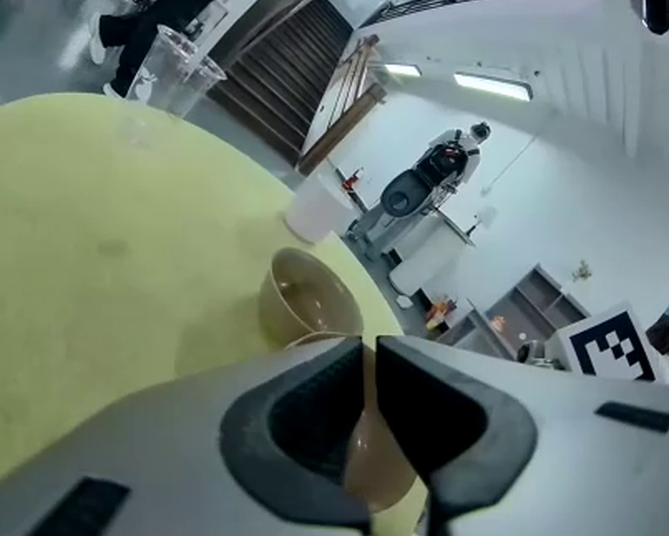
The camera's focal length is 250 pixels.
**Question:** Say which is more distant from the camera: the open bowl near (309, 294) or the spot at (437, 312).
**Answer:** The spot at (437, 312)

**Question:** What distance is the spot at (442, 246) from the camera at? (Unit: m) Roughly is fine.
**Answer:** 1.94 m

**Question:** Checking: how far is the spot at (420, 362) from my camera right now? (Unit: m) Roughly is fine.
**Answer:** 0.08 m

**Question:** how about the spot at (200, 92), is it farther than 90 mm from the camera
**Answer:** Yes

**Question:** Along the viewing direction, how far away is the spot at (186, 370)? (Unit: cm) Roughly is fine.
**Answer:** 15 cm

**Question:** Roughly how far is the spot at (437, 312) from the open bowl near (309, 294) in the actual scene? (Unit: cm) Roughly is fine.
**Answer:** 197 cm

